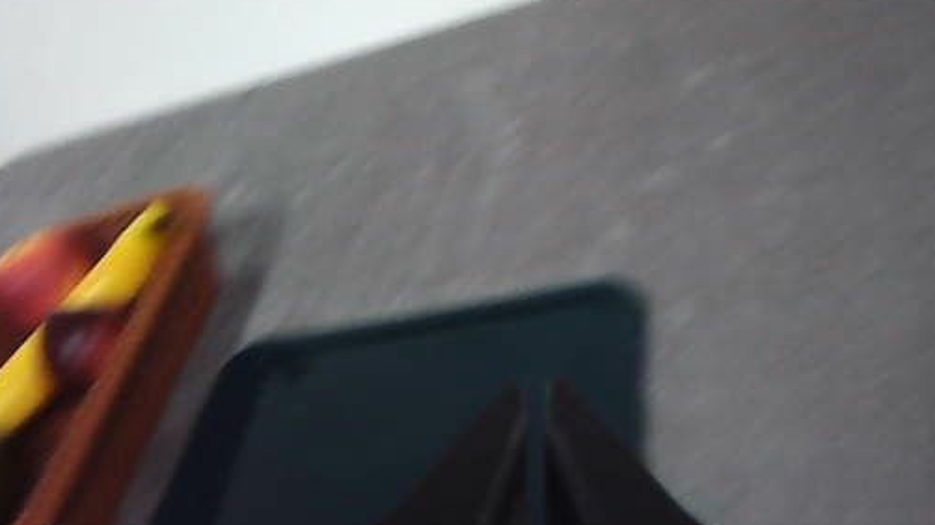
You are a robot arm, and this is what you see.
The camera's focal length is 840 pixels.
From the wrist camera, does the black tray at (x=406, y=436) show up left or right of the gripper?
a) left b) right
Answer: a
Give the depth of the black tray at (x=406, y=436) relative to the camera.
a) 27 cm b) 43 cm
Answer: b
